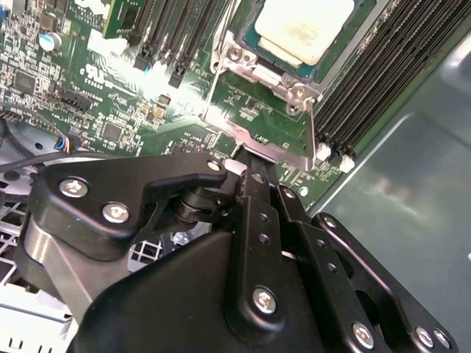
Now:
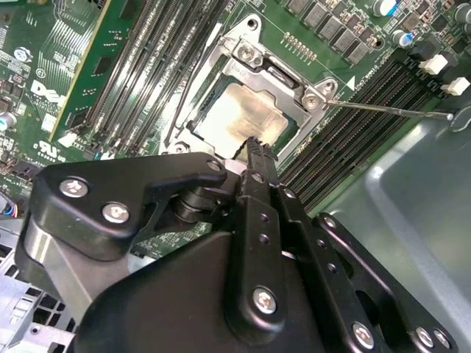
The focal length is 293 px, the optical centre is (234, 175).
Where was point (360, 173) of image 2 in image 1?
[432, 69]
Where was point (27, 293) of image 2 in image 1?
hidden
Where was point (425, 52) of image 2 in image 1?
out of view
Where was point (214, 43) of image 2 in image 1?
out of view
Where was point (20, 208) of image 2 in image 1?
[71, 144]
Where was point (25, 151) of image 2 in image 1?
[72, 79]
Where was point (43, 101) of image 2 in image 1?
[88, 14]
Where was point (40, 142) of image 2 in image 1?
[87, 66]
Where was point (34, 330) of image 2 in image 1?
hidden
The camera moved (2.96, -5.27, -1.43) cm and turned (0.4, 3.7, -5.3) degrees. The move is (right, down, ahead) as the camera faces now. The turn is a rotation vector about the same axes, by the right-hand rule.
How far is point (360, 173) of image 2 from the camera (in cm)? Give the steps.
In image 1: (432, 69)
Lens distortion: small
Without the rotation = (432, 69) rotated by (-0.4, -3.7, 5.3) degrees = (413, 93)
Disparity in y = 93 - 173 = -80 px
Pixels from centre = 93 - 175 = -82 px
Depth = (focal length · move down - pixels from centre · move ahead) / disparity = (293 · (-5.27) - (-82) · (-1.43)) / (-80) = (-1544.11 - 117.26) / (-80) = -1661.37 / (-80) = 20.8 cm
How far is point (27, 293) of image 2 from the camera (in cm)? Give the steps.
In image 1: hidden, so can't triangulate
Depth by eye ≈ 22.8 cm
